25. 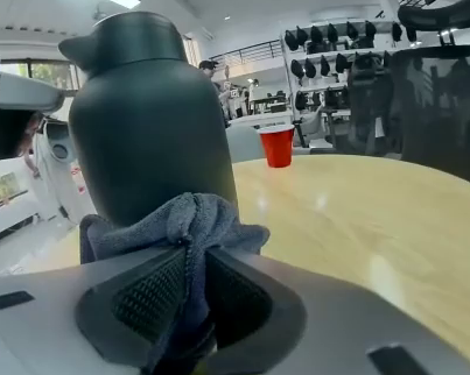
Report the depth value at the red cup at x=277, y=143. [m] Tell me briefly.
The camera is 0.329 m from the red cup at x=277, y=143.
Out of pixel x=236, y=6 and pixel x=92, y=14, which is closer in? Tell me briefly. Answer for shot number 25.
Pretty sure it's pixel x=92, y=14.
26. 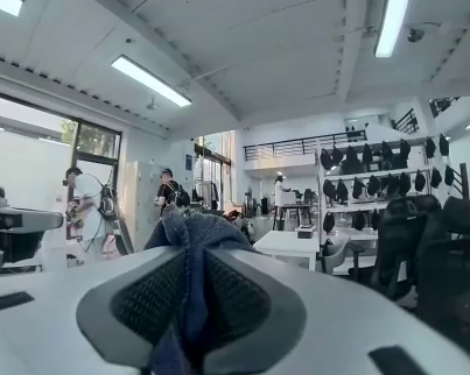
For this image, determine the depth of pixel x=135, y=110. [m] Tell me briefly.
Estimated at 3.026 m.
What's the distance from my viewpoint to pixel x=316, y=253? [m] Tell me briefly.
Its depth is about 1.667 m.
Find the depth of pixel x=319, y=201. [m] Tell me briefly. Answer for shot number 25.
That's 0.239 m.
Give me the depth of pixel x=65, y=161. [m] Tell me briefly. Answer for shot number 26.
Close to 2.218 m.
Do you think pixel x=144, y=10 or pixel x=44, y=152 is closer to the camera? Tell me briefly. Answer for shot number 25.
It's pixel x=44, y=152.
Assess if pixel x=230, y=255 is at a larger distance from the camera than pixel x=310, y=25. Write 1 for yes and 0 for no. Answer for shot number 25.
0
